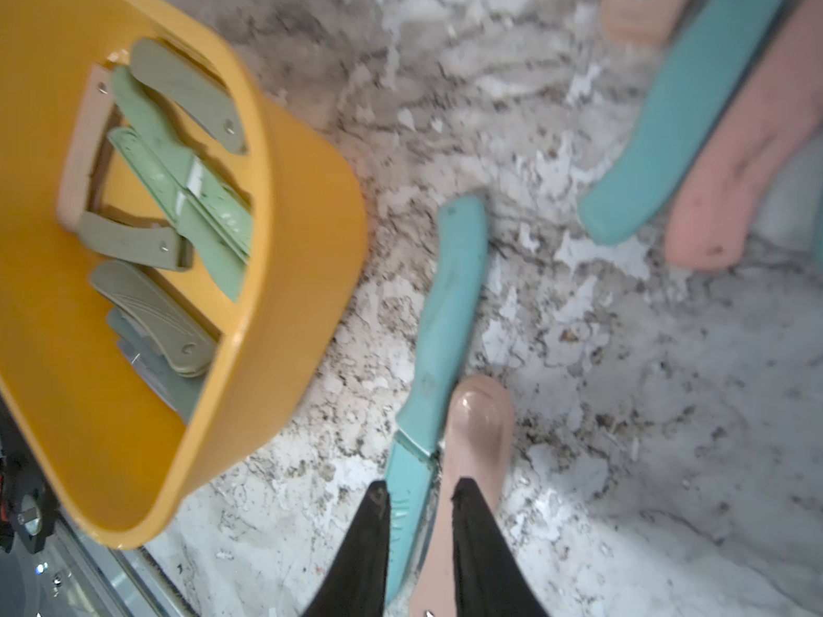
camera depth of the pink knife located at (478, 424) ... 11.7 cm
left/right shift for the teal knife located at (451, 293) ... right 1.3 cm
EE vertical move in image to aim at the teal knife located at (451, 293) ... up
the pink knife located at (478, 424) vertical misalignment, end effector frame ... up 0.2 cm
